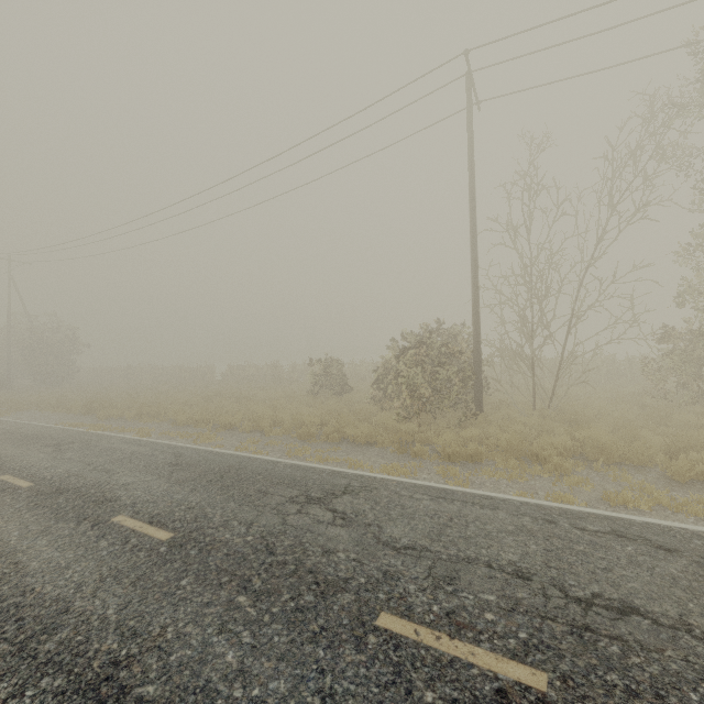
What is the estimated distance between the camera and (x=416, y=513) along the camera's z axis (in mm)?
5754

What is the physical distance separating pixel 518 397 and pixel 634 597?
11.7 m

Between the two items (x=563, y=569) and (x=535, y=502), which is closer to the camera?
(x=563, y=569)

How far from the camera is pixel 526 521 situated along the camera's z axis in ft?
17.5

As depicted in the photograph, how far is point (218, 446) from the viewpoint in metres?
10.7

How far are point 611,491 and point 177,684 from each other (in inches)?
281

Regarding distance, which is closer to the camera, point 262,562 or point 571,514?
point 262,562

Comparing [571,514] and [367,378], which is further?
[367,378]

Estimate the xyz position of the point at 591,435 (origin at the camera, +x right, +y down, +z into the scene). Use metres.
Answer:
(5.66, 1.96, 8.33)

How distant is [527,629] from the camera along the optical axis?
335 cm

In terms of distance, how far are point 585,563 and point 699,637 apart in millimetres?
1141

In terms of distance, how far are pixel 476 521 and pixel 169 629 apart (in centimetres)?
419

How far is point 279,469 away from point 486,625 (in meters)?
5.62

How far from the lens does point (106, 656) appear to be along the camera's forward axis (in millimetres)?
3330

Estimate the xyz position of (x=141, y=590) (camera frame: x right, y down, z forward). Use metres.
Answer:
(-2.51, 2.84, 4.20)

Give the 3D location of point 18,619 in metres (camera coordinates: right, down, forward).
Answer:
(-3.66, 2.94, 3.86)

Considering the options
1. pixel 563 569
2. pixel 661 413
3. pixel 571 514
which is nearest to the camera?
pixel 563 569

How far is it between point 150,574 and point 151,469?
15.2 ft

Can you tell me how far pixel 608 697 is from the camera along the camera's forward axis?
2.69 metres

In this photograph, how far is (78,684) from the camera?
307cm

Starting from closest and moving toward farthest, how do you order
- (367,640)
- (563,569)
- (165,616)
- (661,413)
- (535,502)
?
(367,640) → (165,616) → (563,569) → (535,502) → (661,413)

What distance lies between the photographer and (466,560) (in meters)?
4.43

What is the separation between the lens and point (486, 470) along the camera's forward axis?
7980 millimetres
